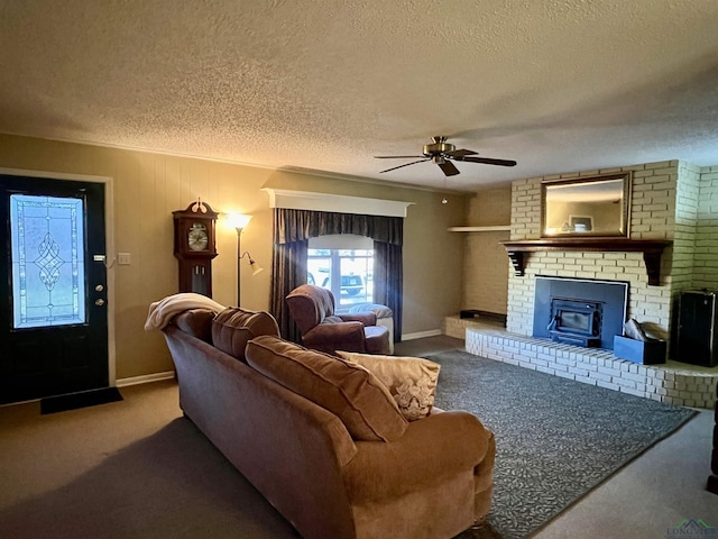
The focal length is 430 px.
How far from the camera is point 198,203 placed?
4.22 meters

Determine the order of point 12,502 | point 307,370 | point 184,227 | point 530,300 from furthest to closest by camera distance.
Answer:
point 530,300 → point 184,227 → point 12,502 → point 307,370

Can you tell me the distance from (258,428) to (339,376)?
645mm

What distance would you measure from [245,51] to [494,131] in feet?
6.83

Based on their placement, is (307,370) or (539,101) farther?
(539,101)

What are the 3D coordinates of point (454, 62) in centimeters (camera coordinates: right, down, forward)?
(48, -103, 212)

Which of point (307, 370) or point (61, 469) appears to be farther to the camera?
point (61, 469)

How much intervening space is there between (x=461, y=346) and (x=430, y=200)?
2.21 meters

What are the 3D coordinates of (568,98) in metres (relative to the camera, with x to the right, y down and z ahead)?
(1.27, -1.04, 2.59)

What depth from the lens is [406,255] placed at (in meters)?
6.23

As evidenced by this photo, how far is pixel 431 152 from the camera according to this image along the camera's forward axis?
3.40 meters

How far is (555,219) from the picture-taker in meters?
5.21

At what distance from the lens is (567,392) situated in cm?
410

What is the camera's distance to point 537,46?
1939mm

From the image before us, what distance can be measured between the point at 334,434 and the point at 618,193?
453 centimetres

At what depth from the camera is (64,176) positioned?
372cm

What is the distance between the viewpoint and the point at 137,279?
411 cm

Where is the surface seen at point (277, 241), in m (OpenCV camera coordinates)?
(-0.95, -0.32, 4.96)

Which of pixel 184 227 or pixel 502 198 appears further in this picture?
pixel 502 198

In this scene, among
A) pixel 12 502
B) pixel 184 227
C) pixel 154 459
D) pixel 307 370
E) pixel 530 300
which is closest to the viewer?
pixel 307 370

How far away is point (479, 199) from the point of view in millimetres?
6719

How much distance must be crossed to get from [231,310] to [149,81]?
1416mm

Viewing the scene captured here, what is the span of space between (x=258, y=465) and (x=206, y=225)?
2690mm
